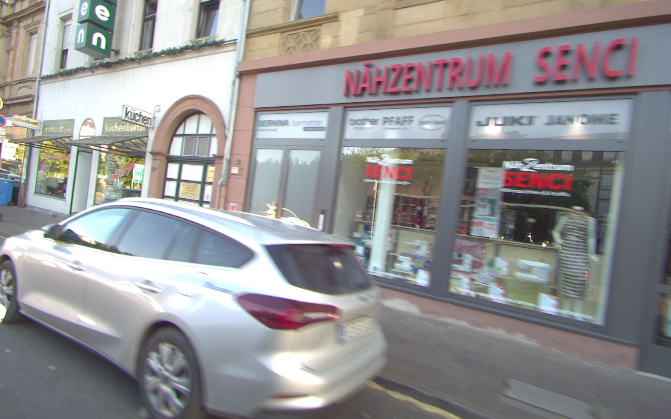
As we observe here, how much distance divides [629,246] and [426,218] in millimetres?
4754

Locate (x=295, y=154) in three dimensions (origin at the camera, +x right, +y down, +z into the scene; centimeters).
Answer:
(-86, -114, 758)

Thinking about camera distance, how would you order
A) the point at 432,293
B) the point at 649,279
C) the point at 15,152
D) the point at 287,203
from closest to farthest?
the point at 649,279, the point at 432,293, the point at 287,203, the point at 15,152

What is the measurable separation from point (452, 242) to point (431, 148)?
1602mm

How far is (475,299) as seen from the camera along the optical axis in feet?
18.1

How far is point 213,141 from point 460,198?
256 inches

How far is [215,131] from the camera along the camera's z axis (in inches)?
362

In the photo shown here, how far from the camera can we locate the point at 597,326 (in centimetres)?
470

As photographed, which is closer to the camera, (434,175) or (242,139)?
(242,139)

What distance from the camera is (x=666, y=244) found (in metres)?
4.45

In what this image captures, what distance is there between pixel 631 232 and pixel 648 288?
710 millimetres

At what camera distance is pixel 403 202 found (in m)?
9.44

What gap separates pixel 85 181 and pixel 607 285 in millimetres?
15370

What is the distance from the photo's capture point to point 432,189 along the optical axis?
940cm

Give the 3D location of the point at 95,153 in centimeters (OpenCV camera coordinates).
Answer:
(-814, -183, 1191)

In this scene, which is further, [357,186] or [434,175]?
[434,175]

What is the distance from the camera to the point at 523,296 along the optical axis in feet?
19.5

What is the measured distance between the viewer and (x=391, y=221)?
6768mm

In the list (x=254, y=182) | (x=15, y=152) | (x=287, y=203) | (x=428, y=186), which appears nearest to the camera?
(x=287, y=203)

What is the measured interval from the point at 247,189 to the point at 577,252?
257 inches

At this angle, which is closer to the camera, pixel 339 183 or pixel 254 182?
pixel 339 183

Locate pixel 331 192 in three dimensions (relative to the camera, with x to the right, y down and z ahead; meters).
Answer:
(-0.07, -0.32, 6.95)

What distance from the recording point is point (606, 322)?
489cm
